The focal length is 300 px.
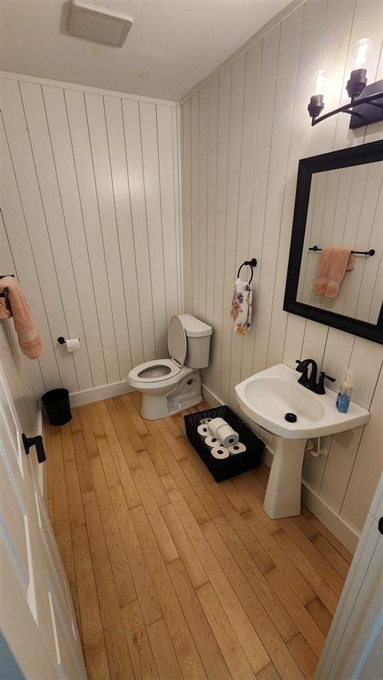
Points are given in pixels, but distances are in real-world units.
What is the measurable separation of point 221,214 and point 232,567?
6.72ft

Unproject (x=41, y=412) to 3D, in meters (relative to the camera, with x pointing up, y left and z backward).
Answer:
(-0.61, 1.26, -2.50)

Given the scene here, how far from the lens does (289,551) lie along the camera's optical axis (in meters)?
1.53

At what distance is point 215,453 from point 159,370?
0.96 m

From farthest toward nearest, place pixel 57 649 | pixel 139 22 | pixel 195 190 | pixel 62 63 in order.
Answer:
pixel 195 190
pixel 62 63
pixel 139 22
pixel 57 649

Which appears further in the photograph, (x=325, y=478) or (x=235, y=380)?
(x=235, y=380)

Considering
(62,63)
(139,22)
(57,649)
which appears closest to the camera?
(57,649)

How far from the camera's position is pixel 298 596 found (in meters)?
1.35

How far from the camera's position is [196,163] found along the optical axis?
222cm

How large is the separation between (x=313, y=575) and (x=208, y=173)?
7.99 feet

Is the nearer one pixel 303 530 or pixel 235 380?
pixel 303 530

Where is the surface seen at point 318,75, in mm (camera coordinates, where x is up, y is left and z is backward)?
(1033, -496, -1163)

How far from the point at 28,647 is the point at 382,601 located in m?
0.74

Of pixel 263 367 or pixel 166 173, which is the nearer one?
pixel 263 367

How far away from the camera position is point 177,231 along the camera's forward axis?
8.53 feet

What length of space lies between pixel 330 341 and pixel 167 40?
1.74m

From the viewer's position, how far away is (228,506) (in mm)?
1768

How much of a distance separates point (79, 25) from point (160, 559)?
8.56 ft

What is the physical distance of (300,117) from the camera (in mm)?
1364

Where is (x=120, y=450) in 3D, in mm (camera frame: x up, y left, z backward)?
(-816, 527, -2207)

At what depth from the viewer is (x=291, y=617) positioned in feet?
4.19

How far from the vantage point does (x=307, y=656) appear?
3.81 feet

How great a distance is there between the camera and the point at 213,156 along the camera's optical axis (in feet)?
6.56
